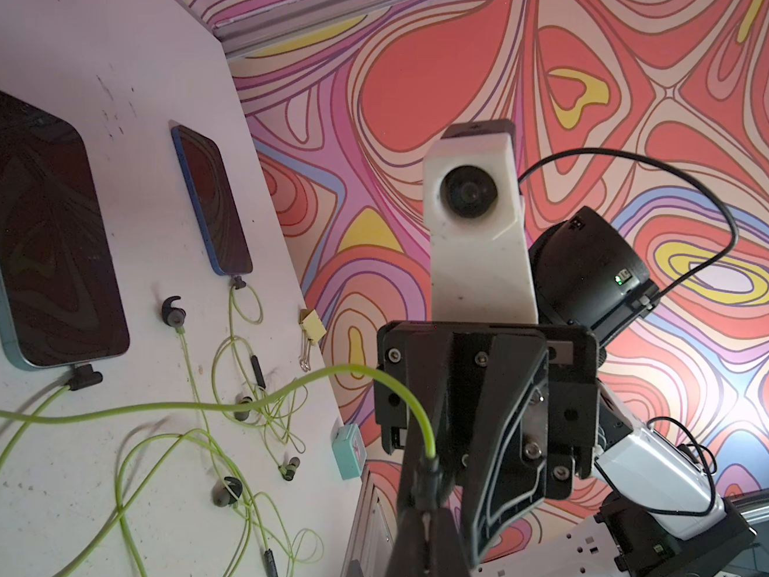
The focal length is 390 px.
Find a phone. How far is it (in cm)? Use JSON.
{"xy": [18, 150], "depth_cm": 22.2}
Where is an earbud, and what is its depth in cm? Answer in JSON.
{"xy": [170, 313], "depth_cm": 30.9}
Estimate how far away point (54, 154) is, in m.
0.24
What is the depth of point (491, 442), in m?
0.12
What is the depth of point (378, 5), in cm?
62.8
